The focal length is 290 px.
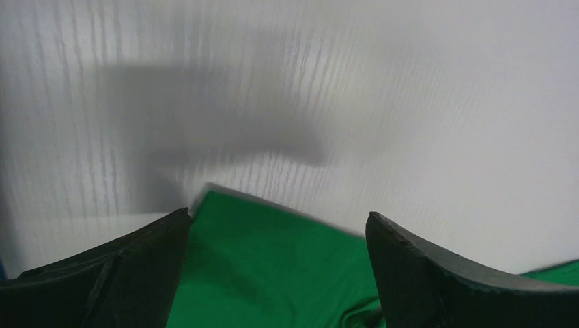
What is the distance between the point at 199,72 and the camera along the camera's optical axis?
123 millimetres

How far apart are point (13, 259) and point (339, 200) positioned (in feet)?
0.54

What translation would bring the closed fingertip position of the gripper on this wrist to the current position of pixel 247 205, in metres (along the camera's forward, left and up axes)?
(0.013, 0.018, 0.003)

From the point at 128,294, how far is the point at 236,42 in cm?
10.0

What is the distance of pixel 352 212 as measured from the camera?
18.7cm

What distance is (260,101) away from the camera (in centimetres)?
13.6

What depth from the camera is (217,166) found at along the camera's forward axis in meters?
0.14

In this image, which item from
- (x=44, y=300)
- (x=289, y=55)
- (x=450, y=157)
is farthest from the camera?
(x=450, y=157)

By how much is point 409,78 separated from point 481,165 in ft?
0.32

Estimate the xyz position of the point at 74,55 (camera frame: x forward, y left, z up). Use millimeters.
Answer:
(107, 81, 41)

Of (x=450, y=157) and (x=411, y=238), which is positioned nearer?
(x=411, y=238)

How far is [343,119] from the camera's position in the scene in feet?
0.51

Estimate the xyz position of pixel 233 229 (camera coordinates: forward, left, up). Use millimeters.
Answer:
(165, 34, -36)

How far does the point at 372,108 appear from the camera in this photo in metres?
0.16

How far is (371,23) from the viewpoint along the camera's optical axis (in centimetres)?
13.4

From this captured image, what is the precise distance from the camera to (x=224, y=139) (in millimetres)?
140

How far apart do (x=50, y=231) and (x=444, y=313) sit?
0.16 meters

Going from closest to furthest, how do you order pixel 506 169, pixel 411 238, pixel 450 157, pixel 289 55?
pixel 411 238
pixel 289 55
pixel 450 157
pixel 506 169

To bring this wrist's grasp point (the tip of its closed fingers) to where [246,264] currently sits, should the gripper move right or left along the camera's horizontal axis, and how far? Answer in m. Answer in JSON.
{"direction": "left", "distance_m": 0.021}

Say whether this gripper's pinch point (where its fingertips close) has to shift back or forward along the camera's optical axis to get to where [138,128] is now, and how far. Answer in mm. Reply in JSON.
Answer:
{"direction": "back", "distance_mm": 22}

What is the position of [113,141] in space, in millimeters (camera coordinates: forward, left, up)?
(125, 78, 11)

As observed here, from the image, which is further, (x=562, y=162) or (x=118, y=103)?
(x=562, y=162)

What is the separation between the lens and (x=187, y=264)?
167 mm

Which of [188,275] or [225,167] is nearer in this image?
[225,167]

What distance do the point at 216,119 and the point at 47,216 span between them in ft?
0.29

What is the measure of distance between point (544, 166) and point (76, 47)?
11.97 inches

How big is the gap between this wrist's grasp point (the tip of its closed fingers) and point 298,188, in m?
0.02
